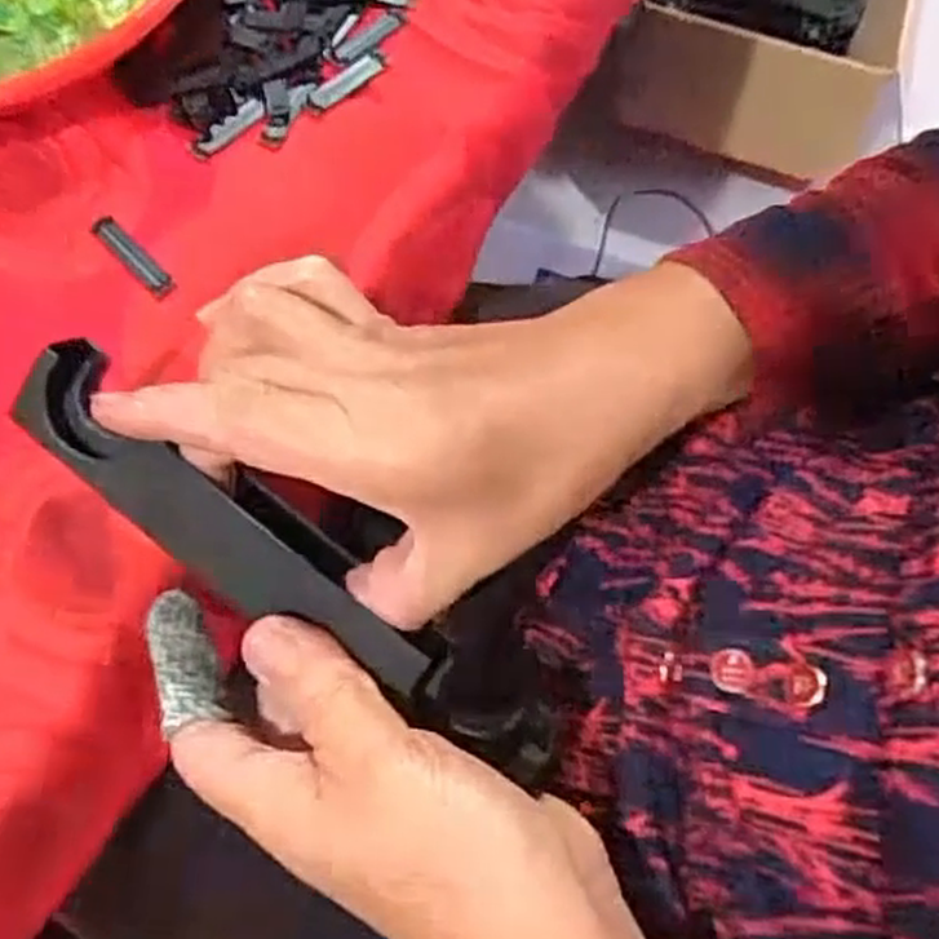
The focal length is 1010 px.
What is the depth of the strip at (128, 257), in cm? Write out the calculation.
Edges: (95, 220), (169, 294)
Actual size ≈ 4.2 cm
Size in the image = √((169 - 95)² + (294 - 220)²) = 105 px
Distance from the camera = focal length · actual size / size in the image = 1010 · 4.2 / 105 = 40.4 cm
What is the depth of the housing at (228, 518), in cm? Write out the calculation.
Edges: (27, 373), (423, 697)
Actual size ≈ 15.9 cm
Size in the image = √((423 - 27)² + (697 - 373)²) = 512 px
Distance from the camera = focal length · actual size / size in the image = 1010 · 15.9 / 512 = 31.4 cm
